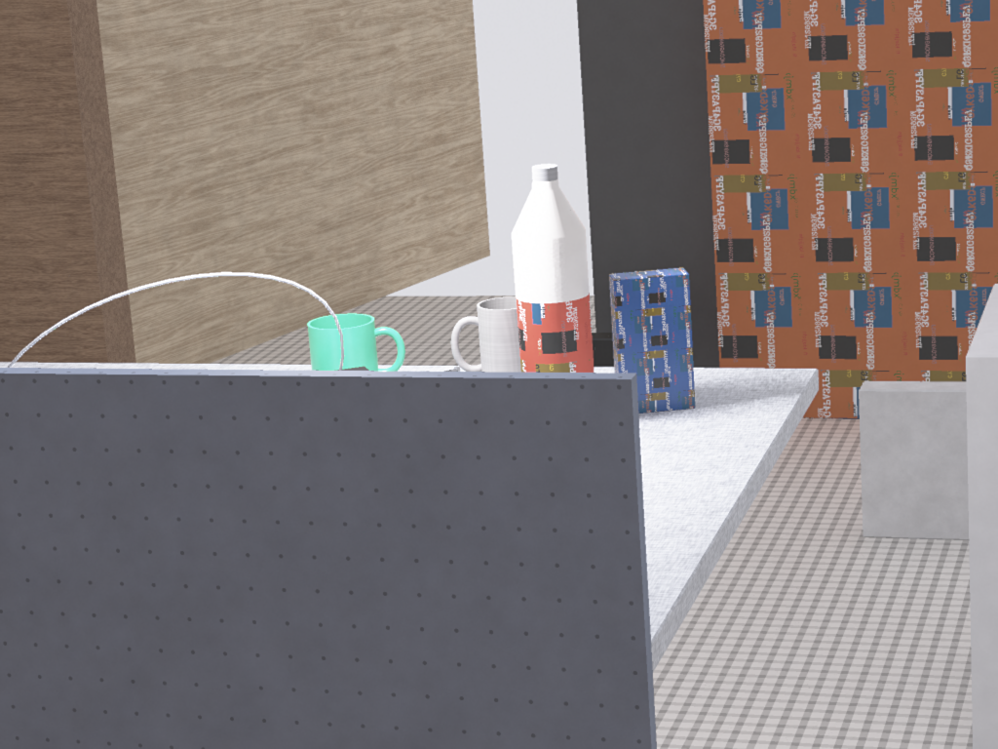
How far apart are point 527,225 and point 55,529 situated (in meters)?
0.80

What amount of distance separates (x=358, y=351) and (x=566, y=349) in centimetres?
33.6

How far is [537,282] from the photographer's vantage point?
109.09 inches

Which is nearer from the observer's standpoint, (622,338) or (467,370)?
(622,338)

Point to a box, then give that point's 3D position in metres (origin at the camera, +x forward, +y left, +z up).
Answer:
(654, 336), at (2.831, -0.188, 0.045)

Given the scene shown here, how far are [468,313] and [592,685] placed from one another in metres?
5.48

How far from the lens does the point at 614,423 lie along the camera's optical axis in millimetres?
2004

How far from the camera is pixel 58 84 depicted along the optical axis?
6.03 meters

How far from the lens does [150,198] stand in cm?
683.3

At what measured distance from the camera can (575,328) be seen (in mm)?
2788

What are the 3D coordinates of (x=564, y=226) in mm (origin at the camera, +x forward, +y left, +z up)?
(2761, -77, 174)

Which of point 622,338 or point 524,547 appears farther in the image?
point 622,338

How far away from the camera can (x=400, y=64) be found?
7833mm

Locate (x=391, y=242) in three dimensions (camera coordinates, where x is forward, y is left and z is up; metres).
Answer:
(7.873, 0.361, 0.443)

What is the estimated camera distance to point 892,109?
229.38 inches

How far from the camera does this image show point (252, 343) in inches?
287.02

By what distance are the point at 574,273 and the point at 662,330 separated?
0.14 metres

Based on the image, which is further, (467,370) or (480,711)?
(467,370)
